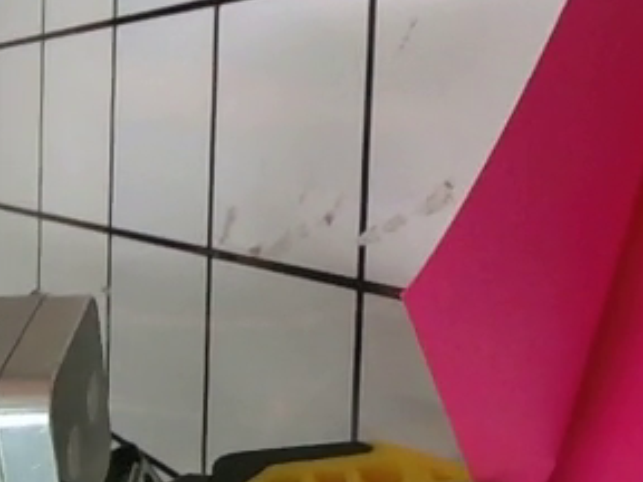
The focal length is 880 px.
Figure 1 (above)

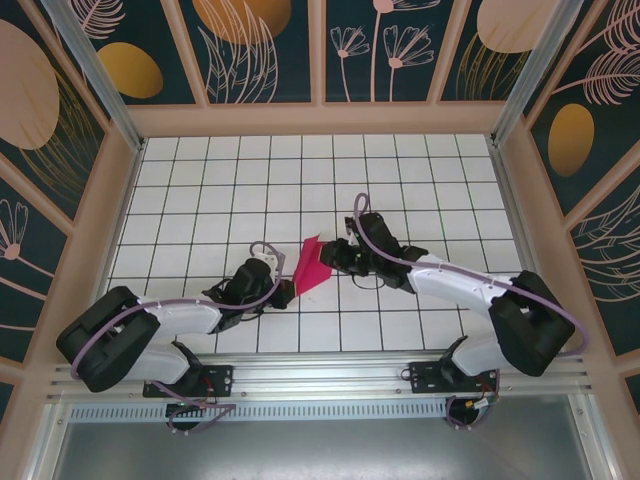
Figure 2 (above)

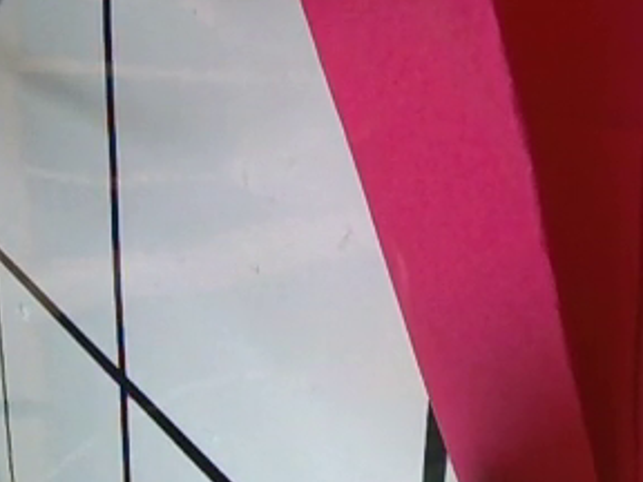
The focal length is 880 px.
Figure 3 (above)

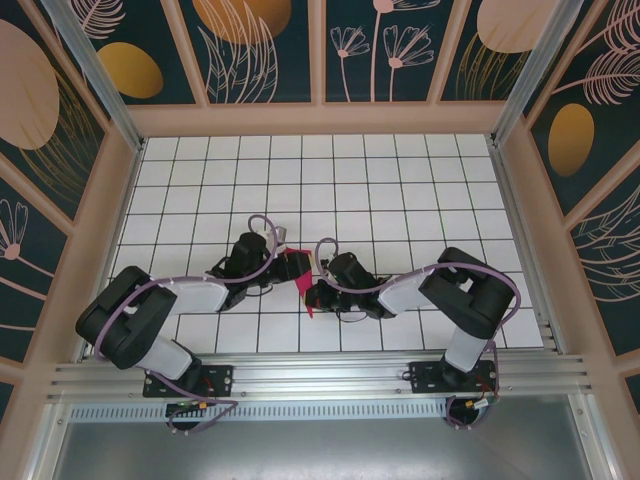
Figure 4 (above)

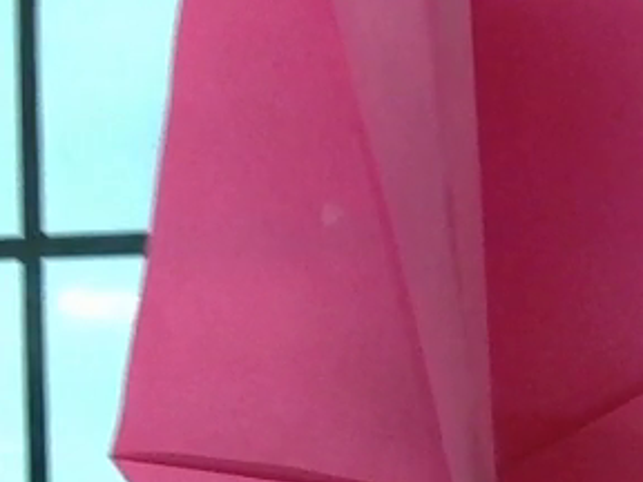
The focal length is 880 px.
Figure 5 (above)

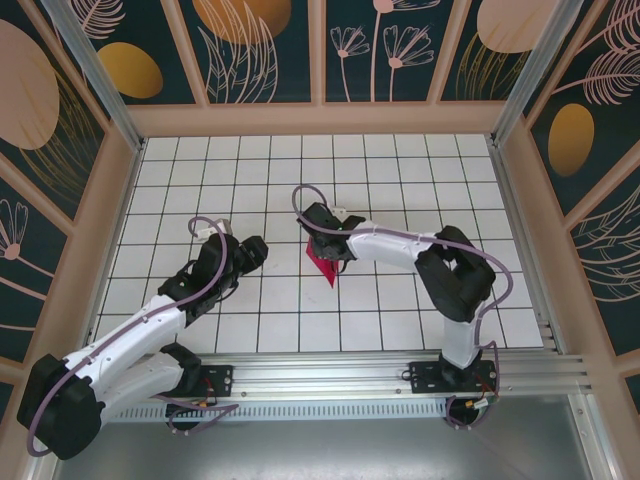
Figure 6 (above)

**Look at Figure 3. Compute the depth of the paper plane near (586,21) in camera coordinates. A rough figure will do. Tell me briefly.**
Its depth is about 3 inches.

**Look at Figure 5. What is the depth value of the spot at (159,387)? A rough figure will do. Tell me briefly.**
The depth is 6 inches.

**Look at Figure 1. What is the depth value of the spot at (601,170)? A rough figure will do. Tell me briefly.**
Depth: 6 inches.

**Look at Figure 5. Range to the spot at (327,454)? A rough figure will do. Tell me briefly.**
That's 5 inches.

